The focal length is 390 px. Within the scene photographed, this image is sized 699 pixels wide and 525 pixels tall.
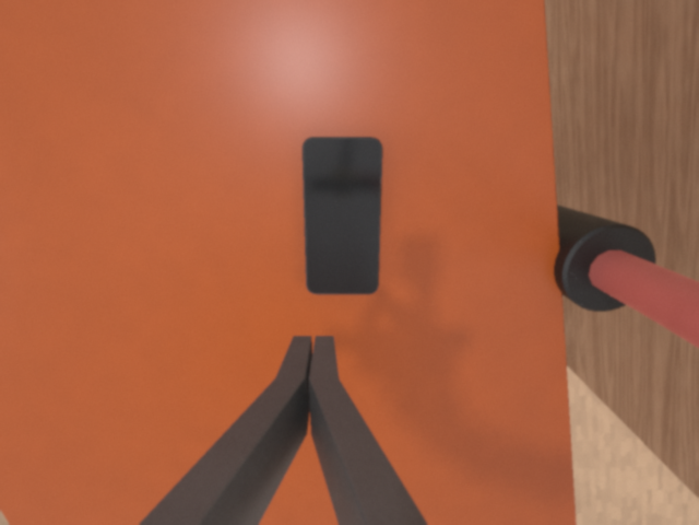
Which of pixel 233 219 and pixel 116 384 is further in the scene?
pixel 116 384

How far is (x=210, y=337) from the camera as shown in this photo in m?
0.418

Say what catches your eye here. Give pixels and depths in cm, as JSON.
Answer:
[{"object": "phone", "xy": [342, 213], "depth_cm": 37.1}]

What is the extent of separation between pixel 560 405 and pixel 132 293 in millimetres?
486

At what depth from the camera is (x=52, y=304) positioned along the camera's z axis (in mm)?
406

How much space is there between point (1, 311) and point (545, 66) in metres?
0.586

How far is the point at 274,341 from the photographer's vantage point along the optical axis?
41.9cm

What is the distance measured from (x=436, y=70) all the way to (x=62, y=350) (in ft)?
1.561

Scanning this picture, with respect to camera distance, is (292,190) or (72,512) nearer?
(292,190)

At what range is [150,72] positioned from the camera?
34.2 centimetres

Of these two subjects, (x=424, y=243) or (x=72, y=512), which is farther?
(x=72, y=512)

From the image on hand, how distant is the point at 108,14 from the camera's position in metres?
0.329

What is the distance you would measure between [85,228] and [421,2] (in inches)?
14.71

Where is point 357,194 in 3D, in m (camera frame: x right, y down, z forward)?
(0.008, -0.064, 0.366)

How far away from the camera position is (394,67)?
34.2 cm

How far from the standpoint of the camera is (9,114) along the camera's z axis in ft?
1.154

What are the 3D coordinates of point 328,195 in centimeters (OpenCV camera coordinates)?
(-2.0, -6.3, 36.6)

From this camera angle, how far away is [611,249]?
14.57 inches
